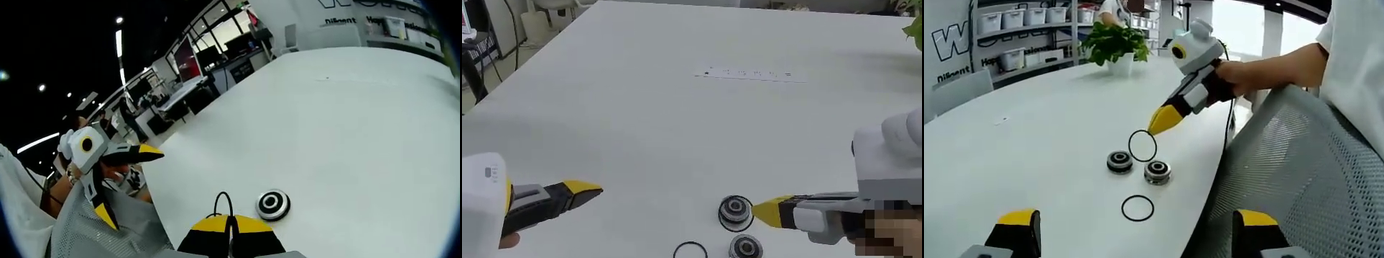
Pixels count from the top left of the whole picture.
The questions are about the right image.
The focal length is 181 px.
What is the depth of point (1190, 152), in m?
0.348
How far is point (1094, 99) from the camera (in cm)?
60.5
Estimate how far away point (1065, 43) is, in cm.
268.4
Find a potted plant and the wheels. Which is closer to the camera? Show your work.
Potted plant: at (1114, 43), depth ~ 82.4 cm
Wheels: at (1119, 163), depth ~ 28.4 cm
Compare the depths: 28.4 < 82.4
Closer: wheels
